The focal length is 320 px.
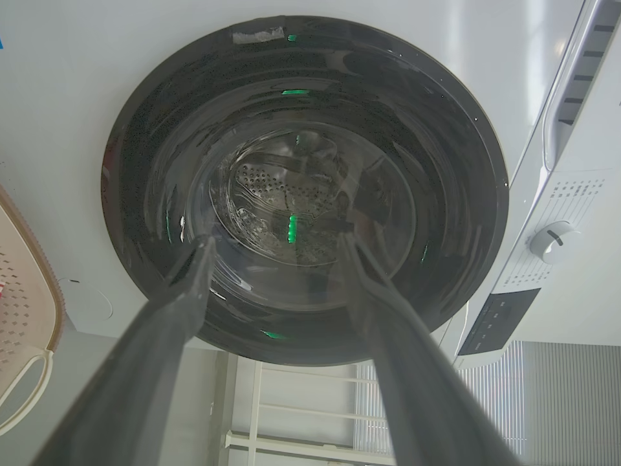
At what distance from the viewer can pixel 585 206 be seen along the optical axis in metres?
0.415

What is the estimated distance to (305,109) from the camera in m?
0.338

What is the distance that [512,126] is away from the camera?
13.79 inches

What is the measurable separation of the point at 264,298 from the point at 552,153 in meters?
0.426

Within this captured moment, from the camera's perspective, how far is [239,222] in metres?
0.492

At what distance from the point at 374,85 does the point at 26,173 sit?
0.485 metres

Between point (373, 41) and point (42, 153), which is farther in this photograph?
point (42, 153)

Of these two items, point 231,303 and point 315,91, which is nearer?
point 315,91

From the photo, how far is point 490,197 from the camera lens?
1.194 ft

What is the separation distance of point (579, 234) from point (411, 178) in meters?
0.249

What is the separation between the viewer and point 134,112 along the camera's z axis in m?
0.321

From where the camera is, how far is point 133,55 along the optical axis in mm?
317

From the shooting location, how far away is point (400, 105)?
0.321 m

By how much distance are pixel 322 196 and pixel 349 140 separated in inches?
4.14

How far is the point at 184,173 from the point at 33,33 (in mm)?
224

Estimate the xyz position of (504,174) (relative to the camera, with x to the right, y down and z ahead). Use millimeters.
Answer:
(210, -64, 357)

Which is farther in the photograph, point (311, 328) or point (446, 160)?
point (311, 328)

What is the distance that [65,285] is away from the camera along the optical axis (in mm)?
544

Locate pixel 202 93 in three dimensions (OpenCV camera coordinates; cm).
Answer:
(-11.1, -14.4, 31.4)

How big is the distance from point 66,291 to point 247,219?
39.2cm

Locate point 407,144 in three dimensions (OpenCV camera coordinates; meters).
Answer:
(0.105, -0.096, 0.352)
